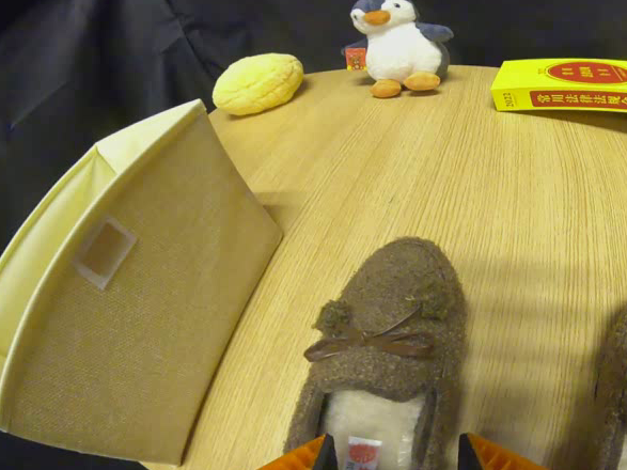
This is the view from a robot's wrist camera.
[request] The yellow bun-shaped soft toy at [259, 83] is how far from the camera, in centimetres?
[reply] 53.8
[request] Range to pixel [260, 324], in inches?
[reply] 11.1
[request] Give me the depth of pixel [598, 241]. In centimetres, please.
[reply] 22.1
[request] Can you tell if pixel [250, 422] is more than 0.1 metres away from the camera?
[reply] yes
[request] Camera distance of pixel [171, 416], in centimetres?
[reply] 21.7
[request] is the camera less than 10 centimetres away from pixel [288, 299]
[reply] no
